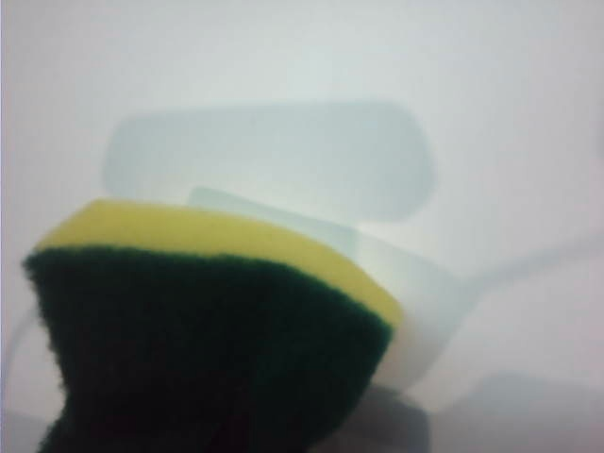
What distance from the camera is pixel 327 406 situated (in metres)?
0.081

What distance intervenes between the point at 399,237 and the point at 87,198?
0.090 metres

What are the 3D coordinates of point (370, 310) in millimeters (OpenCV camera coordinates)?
(11, 16, 78)

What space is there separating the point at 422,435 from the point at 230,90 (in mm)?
92

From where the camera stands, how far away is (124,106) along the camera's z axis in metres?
0.119

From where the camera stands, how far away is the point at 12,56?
13.4 cm

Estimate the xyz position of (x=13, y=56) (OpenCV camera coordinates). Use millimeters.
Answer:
(-92, -53, 134)

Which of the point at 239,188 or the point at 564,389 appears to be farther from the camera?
the point at 239,188

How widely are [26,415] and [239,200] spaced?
10.6cm

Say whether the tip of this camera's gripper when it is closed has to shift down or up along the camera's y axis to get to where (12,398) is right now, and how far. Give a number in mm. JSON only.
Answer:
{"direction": "down", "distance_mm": 20}

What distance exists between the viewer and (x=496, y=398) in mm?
89

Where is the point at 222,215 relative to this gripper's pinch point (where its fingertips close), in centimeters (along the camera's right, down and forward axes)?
(-1.3, -4.0, 1.4)

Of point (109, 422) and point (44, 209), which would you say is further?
point (44, 209)

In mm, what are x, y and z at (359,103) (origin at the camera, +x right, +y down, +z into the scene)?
(12, -27, 96)

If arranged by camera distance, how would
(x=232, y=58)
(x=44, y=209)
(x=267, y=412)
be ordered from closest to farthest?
(x=267, y=412)
(x=232, y=58)
(x=44, y=209)

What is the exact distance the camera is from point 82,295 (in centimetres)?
8.4

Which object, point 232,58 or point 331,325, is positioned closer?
point 331,325

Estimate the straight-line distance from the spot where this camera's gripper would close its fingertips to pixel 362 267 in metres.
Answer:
0.035

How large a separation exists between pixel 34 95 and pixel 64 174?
27 millimetres

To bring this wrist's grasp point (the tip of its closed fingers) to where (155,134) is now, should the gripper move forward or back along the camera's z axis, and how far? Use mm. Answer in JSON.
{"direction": "forward", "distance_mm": 20}

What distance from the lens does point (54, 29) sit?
0.127 meters

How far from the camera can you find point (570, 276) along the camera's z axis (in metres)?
0.083

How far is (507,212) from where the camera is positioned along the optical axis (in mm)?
86

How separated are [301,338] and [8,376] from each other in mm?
121

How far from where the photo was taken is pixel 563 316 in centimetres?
8.4

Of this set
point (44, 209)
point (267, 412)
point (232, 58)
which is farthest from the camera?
point (44, 209)
